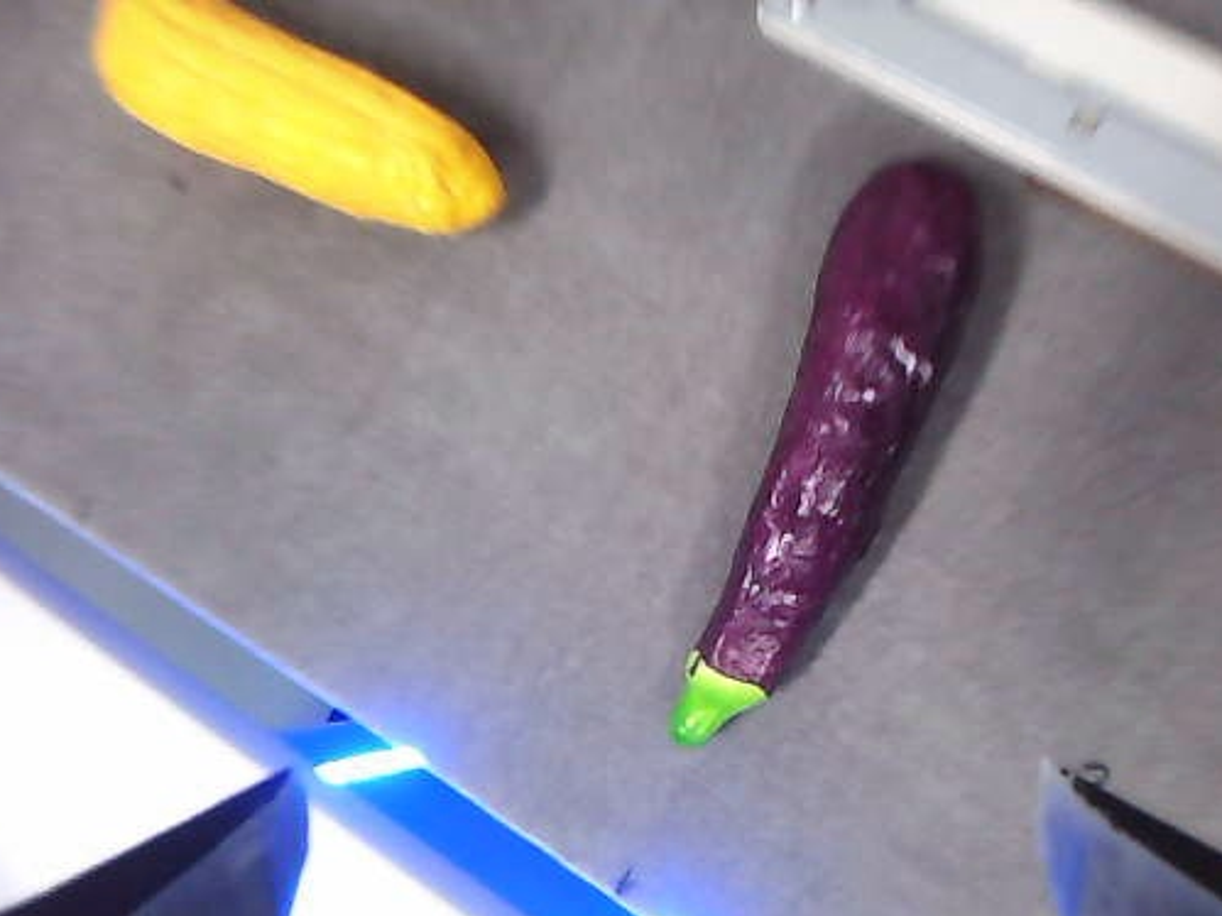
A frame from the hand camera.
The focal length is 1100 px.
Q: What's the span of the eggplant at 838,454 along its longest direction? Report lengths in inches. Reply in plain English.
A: The longest measurement of the eggplant at 838,454 is around 6.0 in.
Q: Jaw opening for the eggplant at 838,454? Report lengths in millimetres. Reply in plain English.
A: Edge to edge, the eggplant at 838,454 spans 34 mm.
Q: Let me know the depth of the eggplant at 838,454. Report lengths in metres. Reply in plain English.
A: Seen from the camera, the eggplant at 838,454 lies at a depth of 0.283 m.
